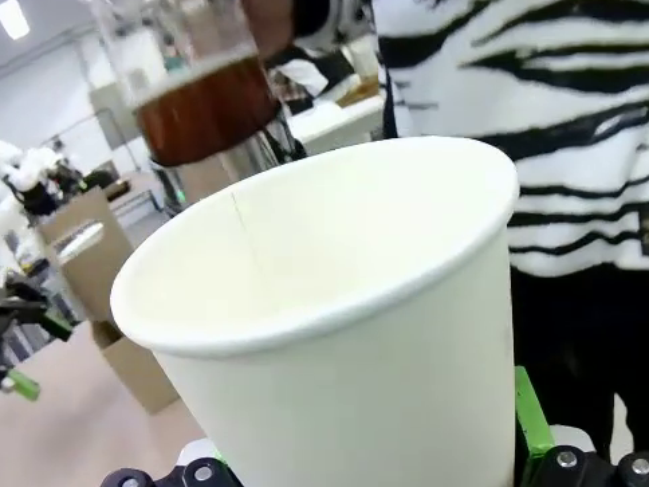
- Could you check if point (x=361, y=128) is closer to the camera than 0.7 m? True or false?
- false
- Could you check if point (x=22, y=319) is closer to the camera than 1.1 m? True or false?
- true
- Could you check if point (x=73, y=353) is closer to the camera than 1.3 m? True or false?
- true
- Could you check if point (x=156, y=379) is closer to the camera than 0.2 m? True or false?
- false
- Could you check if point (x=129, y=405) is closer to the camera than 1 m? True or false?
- true
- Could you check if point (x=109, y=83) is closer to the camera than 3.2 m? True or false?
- false
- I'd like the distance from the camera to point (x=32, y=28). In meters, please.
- I'd say 4.052 m.
